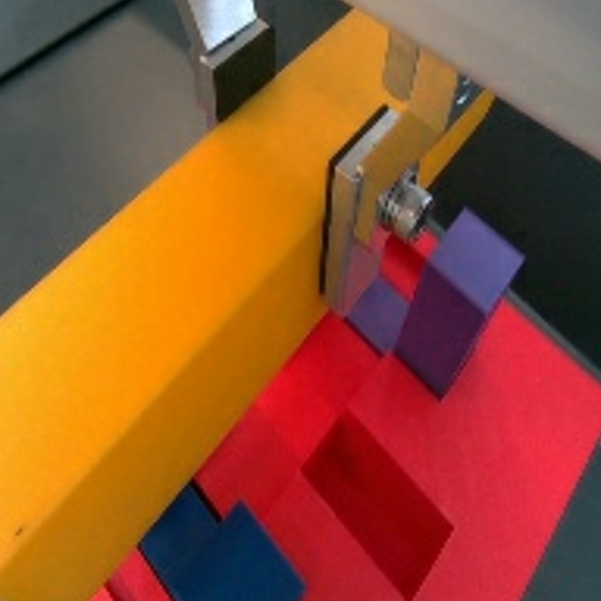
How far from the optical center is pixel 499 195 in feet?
1.05

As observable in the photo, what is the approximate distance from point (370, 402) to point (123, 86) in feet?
0.98

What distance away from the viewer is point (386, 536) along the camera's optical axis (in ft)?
0.85

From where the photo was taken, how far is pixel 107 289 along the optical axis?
102 mm

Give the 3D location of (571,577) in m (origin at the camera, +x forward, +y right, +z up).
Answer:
(0.266, 0.146, -0.112)

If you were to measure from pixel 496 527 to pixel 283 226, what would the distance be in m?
0.16

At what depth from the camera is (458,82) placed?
0.10 metres

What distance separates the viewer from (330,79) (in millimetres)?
143

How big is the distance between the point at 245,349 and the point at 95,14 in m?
0.42

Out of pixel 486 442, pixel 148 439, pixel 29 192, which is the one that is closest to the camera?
pixel 148 439

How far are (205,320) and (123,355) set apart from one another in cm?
1.7

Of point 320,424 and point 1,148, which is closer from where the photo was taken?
point 320,424

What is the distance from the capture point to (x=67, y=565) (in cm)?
9.1

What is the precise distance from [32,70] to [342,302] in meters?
0.39

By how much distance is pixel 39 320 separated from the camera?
9.7 cm

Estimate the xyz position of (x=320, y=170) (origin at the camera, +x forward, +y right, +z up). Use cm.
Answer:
(12.5, 0.5, 2.4)

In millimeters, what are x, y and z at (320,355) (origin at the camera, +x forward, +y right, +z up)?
(259, 10, -22)

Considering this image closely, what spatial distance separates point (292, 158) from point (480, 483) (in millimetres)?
158

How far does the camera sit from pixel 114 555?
0.349ft

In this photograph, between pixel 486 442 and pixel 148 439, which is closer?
pixel 148 439

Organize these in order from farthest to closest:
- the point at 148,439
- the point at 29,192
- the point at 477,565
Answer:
the point at 29,192 → the point at 477,565 → the point at 148,439

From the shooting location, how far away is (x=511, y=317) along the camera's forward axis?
267 mm

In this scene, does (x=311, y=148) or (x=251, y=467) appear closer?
(x=311, y=148)
